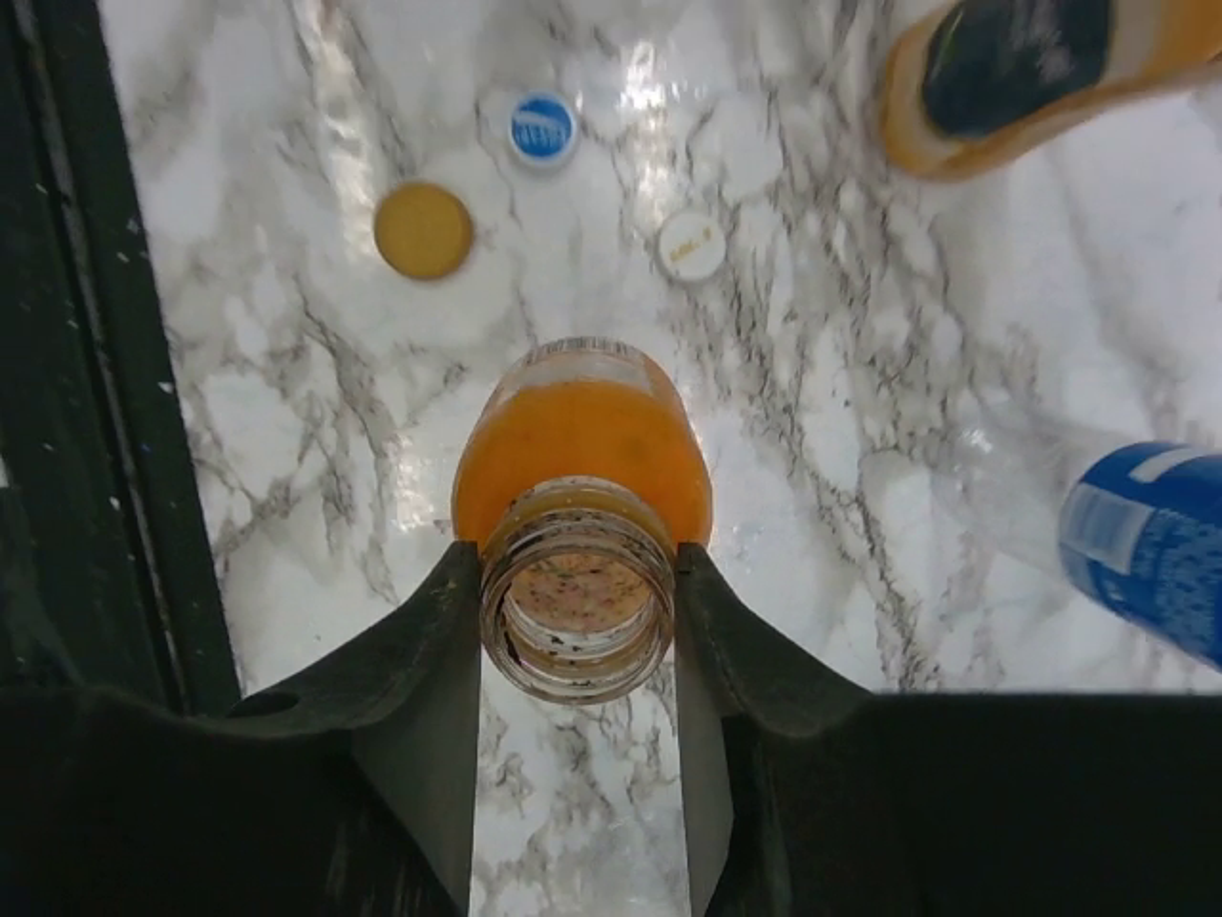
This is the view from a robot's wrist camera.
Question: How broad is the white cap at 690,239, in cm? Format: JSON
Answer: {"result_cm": 2.9}

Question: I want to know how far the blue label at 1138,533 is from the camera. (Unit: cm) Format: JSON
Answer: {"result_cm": 22.0}

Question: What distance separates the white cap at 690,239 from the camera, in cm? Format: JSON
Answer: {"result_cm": 31.4}

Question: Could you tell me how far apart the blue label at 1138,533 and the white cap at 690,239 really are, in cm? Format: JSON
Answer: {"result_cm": 19.3}

